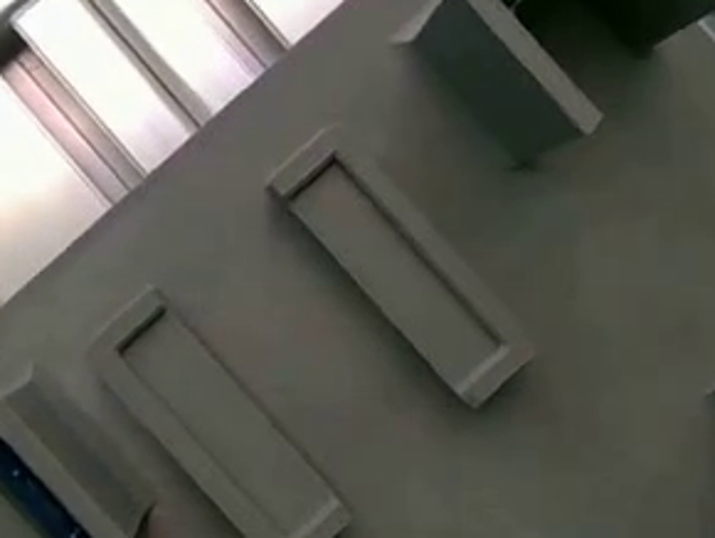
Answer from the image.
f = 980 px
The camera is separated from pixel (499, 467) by 200 mm.
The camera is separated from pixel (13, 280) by 194 mm.
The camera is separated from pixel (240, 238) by 194 mm.
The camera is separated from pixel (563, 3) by 201 mm.
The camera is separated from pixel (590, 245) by 202 mm.
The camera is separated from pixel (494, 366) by 187 mm.
